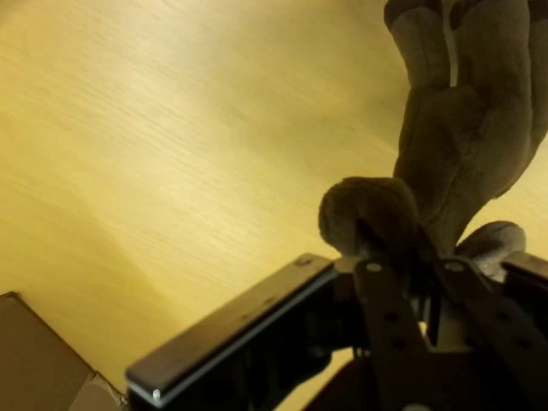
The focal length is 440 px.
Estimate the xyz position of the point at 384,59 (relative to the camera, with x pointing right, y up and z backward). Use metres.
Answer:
(0.080, 0.106, -0.315)

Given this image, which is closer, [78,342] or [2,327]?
[2,327]

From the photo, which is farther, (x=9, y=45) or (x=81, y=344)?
(x=81, y=344)

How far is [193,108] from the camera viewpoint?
0.360 m

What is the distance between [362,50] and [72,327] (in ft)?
1.429

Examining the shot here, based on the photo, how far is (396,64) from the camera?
316mm

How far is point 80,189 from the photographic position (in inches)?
16.51

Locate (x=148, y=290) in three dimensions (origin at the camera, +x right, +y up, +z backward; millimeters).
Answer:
(-129, -89, -477)

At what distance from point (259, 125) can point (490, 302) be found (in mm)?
280

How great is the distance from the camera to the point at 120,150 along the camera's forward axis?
1.283ft

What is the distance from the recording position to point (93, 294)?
0.492 metres

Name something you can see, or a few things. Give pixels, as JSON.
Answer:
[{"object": "plush", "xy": [466, 137]}]

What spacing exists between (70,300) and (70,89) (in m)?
0.242

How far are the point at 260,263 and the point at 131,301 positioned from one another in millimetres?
154

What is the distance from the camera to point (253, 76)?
33.8cm

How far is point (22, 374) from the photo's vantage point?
19.33 inches

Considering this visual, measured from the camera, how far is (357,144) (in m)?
0.354
